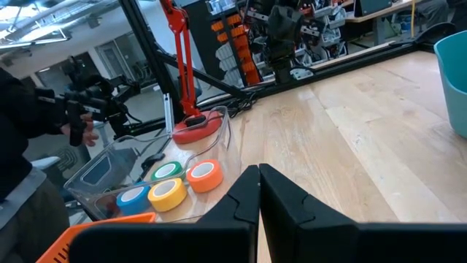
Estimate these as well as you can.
Input: How much is the width of the orange roll at (205, 176)?
A: 10 centimetres B: 6 centimetres C: 17 centimetres D: 28 centimetres
Output: B
Input: How much is the width of the yellow tape roll at (168, 193)?
A: 3 centimetres B: 28 centimetres C: 6 centimetres D: 13 centimetres
Output: C
Input: How far do you reckon the yellow tape roll at (168, 193) is from the green roll at (171, 168)?
A: 9 centimetres B: 4 centimetres C: 2 centimetres D: 19 centimetres
Output: A
Input: i need the depth for the orange roll at (205, 176)
A: 40 centimetres B: 19 centimetres
Output: A
Input: ok so the green roll at (171, 168) and the yellow tape roll at (168, 193), which one is further away from the camera in this shot
A: the yellow tape roll B: the green roll
Output: B
